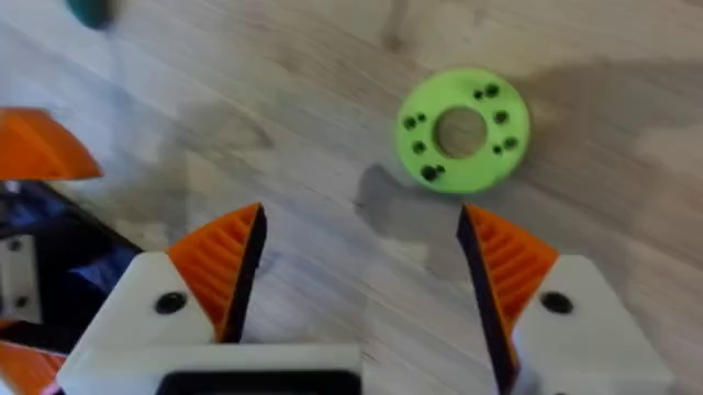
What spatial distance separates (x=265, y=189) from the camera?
14.22 inches

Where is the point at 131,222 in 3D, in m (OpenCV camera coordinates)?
(-0.239, 0.032, 0.426)

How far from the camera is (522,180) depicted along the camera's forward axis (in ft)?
0.941

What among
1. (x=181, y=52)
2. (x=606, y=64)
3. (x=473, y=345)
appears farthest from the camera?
(x=181, y=52)

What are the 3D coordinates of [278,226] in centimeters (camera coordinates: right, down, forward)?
(-7.1, 3.2, 36.5)

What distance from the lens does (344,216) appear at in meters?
0.340

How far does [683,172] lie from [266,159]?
304 mm

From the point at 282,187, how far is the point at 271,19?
14.0 cm

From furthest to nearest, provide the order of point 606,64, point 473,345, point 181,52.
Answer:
point 181,52
point 473,345
point 606,64

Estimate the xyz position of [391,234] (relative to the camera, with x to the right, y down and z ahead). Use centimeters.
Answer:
(2.9, 3.5, 32.9)

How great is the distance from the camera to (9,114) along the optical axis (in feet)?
0.673

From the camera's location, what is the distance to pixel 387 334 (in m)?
0.351

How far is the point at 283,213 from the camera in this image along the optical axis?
0.360 meters

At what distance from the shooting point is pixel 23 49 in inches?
17.17

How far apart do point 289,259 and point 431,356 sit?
0.149 metres

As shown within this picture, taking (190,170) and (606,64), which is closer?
(606,64)

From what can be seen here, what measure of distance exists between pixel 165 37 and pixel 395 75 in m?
0.222

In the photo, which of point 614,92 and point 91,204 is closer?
point 614,92

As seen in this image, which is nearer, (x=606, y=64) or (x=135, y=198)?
(x=606, y=64)

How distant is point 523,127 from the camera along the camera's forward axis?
260mm

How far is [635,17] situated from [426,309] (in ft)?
0.821

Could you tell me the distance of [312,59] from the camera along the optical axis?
12.71 inches

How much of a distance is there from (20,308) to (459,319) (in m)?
0.313
